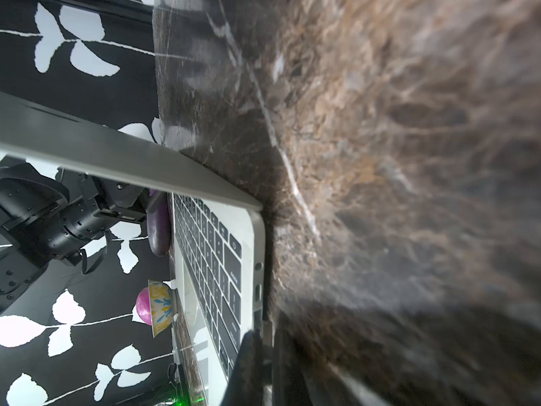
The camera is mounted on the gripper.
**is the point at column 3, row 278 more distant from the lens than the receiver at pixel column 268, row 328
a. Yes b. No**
a.

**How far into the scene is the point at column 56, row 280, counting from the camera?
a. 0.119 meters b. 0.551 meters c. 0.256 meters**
b.

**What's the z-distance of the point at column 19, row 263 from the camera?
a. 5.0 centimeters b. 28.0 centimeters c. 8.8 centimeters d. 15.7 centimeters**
b.

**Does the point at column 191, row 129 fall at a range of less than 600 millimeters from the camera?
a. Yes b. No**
a.

